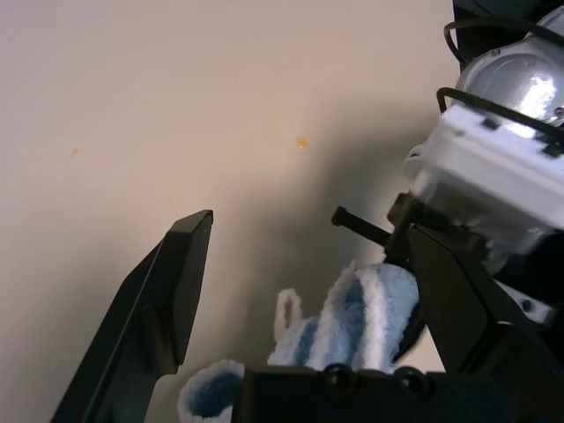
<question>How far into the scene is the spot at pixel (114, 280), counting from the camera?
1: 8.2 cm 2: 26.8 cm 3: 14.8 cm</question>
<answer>2</answer>
